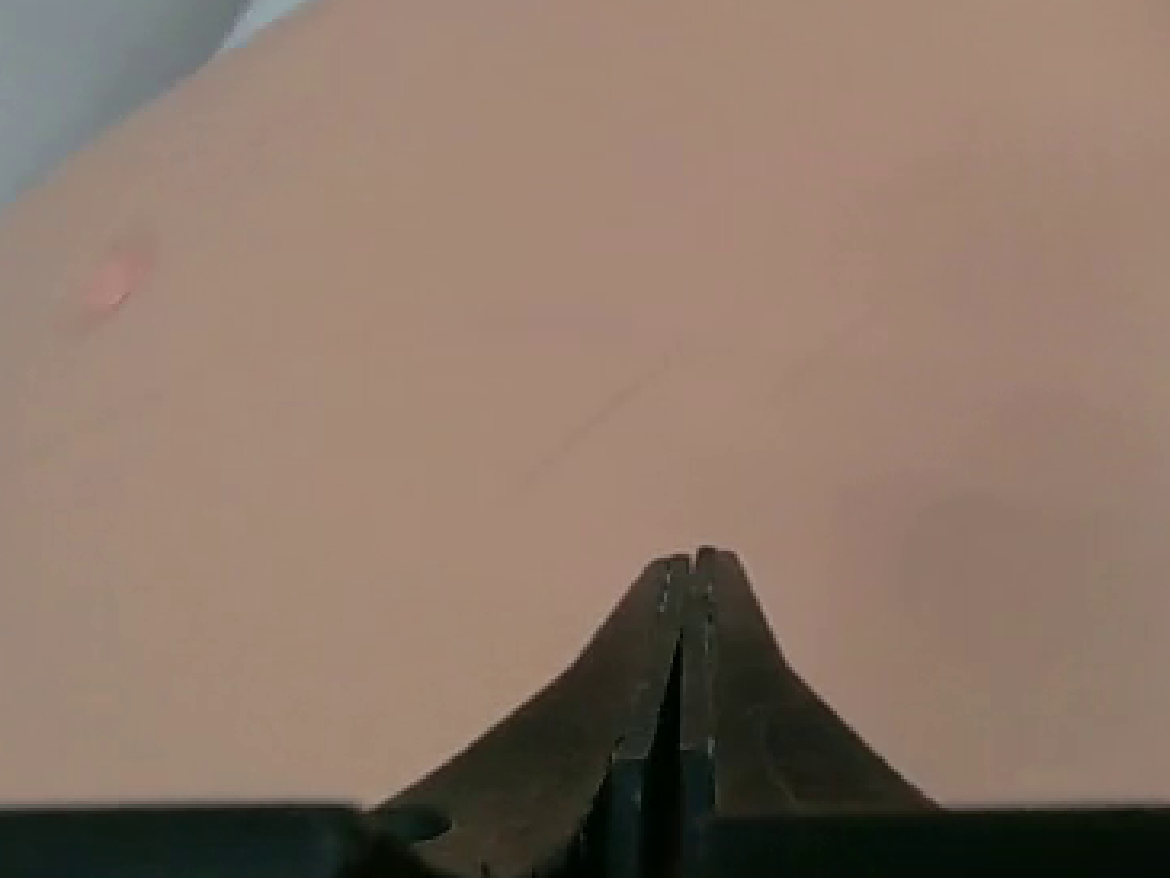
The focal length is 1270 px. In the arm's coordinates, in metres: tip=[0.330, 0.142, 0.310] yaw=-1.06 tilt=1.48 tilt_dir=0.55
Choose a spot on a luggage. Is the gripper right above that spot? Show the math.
Luggage: pixel (674, 219)
Going straight down, the gripper lands at: (879, 752)
Offset right in the image ≈ -0.033 m
Offset up in the image ≈ 0.116 m
Image right, in the arm's axes = (cos(yaw), sin(yaw)) = (cos(-1.06), sin(-1.06)) = (0.489, -0.872)
Image up, in the arm's axes = (-sin(yaw), cos(yaw)) = (0.872, 0.489)
Move = offset right × image right + offset up × image up = -0.033 × (0.489, -0.872) + 0.116 × (0.872, 0.489) = (0.085, 0.086) m
Target = tip + move = (0.330, 0.142) + (0.085, 0.086) = (0.415, 0.228) m
Distance to move = √(0.085² + 0.086²) = 0.121 m
Lined up (within 0.02 m)? 0.121 ≥ 0.02, so no
